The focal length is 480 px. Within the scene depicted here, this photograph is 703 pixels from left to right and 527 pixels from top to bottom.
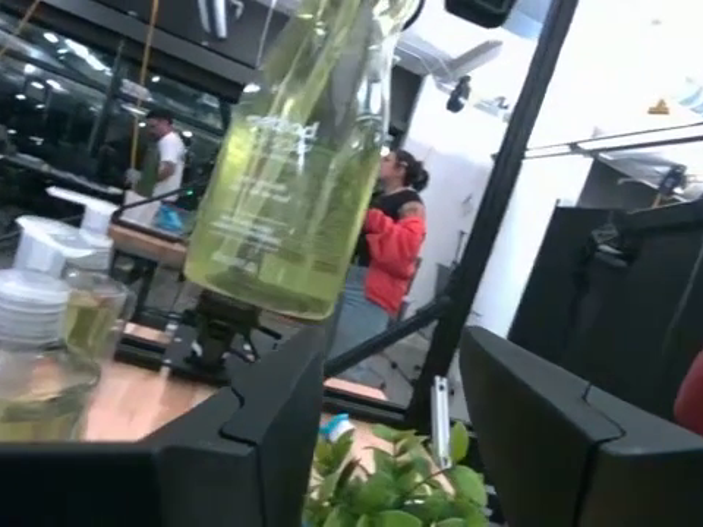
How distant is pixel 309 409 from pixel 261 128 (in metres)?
0.143

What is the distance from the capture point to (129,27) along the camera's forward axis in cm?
393.7

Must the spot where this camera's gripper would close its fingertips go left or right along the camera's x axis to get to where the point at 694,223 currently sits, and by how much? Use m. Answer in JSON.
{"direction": "right", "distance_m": 0.453}

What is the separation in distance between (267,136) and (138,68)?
4482 mm

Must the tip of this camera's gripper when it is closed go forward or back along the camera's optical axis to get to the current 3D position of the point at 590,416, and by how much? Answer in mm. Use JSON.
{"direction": "back", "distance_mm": 45}

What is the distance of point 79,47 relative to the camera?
12.810 feet

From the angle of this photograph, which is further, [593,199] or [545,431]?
[593,199]

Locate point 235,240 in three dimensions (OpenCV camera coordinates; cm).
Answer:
(-4.8, -0.9, 19.6)

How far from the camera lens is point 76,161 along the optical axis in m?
3.936

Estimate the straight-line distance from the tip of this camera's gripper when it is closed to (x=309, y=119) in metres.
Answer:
0.124

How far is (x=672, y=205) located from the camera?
666 millimetres

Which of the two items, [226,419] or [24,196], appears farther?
[24,196]

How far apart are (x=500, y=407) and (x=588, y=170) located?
168.44 inches

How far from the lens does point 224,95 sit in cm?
415.2

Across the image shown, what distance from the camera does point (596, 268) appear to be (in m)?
0.791

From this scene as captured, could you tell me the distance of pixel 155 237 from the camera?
76.84 inches

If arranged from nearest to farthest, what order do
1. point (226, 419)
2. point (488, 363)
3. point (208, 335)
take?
point (226, 419) < point (488, 363) < point (208, 335)

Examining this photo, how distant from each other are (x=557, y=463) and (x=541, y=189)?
4.097m

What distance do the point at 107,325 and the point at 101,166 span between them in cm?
425.0

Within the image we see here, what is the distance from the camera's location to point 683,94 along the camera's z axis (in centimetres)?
293.5

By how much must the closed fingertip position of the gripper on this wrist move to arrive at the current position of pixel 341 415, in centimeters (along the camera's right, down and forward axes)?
(-2.5, 20.9, 60.5)

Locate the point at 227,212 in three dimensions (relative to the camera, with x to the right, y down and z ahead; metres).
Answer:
(-0.051, -0.021, 0.197)

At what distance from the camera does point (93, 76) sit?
3.936 metres

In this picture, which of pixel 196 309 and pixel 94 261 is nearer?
pixel 94 261

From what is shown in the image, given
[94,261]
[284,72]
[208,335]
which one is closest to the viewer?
[284,72]

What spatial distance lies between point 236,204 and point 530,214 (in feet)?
12.968

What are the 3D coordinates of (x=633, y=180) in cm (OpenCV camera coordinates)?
(231.9, -68.1, 388.2)
